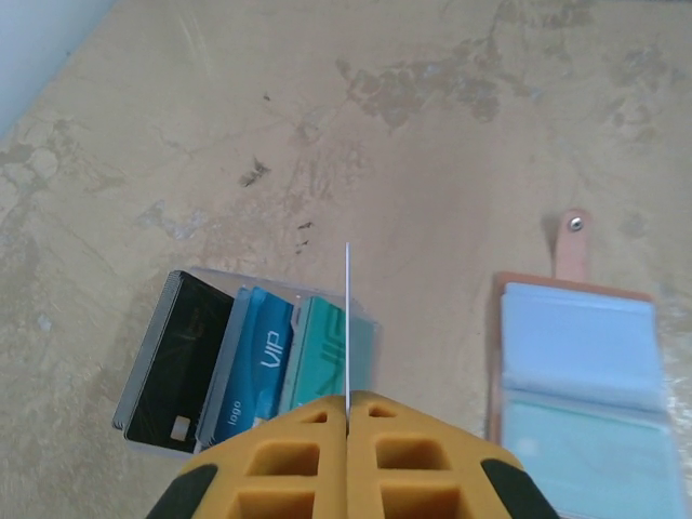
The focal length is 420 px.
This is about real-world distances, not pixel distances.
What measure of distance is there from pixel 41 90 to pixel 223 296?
38.5 cm

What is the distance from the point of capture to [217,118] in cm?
41.2

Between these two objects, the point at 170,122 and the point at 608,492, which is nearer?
the point at 608,492

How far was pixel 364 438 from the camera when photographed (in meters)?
0.070

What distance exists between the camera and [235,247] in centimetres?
33.5

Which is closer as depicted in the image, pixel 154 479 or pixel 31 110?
pixel 154 479

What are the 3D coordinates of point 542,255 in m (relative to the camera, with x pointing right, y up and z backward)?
(0.151, 0.001, -0.315)

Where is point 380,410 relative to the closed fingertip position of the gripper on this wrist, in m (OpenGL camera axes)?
(0.007, 0.004, 0.012)

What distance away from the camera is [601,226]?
1.067 feet

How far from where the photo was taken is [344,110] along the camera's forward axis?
407 millimetres

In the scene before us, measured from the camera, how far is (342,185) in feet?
1.184

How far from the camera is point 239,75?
0.445 metres

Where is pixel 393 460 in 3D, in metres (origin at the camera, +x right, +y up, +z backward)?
(0.009, -0.035, -0.072)

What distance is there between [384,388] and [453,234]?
0.432 feet

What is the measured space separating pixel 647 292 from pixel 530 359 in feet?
0.355

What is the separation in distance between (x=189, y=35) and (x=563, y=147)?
0.424 m

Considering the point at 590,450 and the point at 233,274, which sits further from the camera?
the point at 233,274

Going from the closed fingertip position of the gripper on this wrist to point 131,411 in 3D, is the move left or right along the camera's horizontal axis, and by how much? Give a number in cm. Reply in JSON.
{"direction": "left", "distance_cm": 10.1}

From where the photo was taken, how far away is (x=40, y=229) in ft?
1.169

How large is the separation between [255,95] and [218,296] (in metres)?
0.257

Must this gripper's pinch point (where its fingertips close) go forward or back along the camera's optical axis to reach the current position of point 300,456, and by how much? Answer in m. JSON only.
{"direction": "back", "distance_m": 0.022}

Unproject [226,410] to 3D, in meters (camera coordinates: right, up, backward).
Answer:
(-0.059, -0.078, -0.214)

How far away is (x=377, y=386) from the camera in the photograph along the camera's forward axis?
0.900ft

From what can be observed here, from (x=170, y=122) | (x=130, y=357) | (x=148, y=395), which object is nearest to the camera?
(x=148, y=395)

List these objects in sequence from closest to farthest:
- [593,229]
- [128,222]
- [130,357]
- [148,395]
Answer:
1. [148,395]
2. [130,357]
3. [593,229]
4. [128,222]

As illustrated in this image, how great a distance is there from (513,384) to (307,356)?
0.131 meters

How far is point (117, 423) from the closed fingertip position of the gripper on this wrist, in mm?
156
